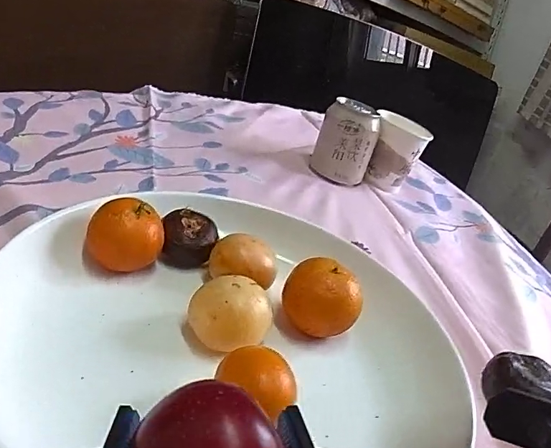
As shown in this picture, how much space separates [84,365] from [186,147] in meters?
0.31

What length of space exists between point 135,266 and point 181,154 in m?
0.22

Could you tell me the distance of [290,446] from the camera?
95 millimetres

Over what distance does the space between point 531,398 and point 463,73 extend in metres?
1.51

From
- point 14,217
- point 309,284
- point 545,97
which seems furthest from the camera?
point 545,97

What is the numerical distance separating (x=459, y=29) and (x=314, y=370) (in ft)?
5.27

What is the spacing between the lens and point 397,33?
52.08 inches

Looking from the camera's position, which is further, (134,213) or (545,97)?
(545,97)

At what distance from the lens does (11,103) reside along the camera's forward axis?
44.9 cm

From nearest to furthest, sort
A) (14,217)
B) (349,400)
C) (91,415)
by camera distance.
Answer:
(91,415)
(349,400)
(14,217)

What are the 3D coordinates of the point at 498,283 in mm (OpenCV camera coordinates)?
(223, 49, 398)

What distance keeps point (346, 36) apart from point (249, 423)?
125.5 centimetres

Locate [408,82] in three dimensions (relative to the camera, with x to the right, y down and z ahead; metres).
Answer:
(0.432, -0.464, 1.329)

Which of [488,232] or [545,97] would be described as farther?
[545,97]

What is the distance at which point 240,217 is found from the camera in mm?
311

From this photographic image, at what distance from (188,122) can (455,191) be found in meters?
0.38

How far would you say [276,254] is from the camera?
303 mm

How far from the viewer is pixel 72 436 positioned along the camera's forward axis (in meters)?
0.15

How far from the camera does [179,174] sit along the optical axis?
406 mm

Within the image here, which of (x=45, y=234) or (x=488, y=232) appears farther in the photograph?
(x=488, y=232)

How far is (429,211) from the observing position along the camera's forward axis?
20.05 inches

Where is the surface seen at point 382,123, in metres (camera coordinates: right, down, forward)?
(0.125, -0.119, 0.499)

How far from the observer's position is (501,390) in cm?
13.7
